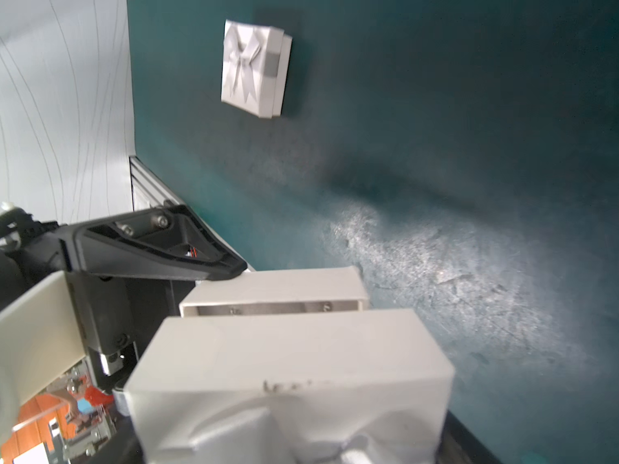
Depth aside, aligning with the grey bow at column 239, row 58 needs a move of 5.1 cm to the left and 11.7 cm up.
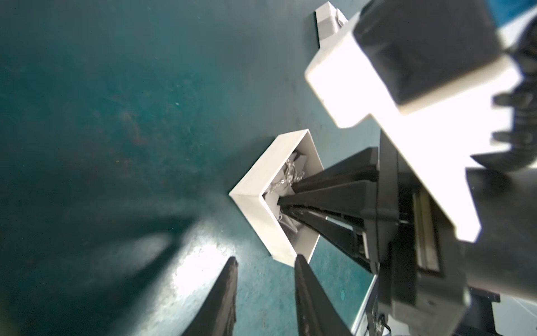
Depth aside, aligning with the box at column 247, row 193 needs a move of 1.2 cm to the left and 1.7 cm up.
